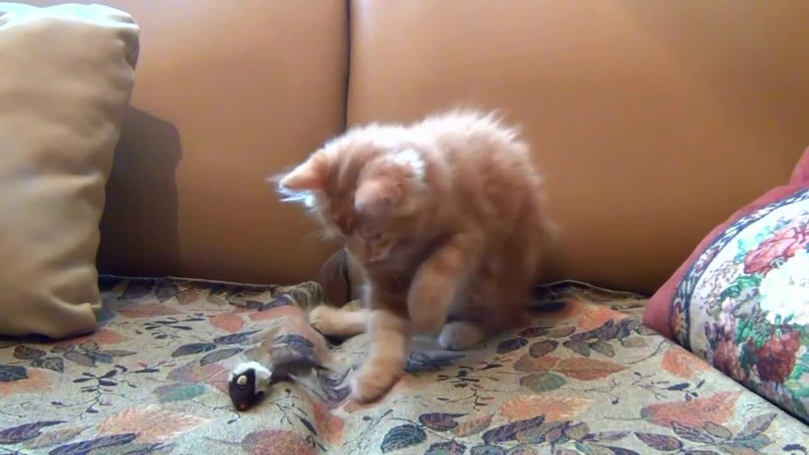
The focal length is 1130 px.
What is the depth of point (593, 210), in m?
1.015
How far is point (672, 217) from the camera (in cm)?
100.9
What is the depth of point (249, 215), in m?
1.042
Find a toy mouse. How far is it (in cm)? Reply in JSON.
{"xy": [262, 378], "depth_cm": 78.7}
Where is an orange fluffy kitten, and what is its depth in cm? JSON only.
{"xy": [428, 232], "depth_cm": 85.5}
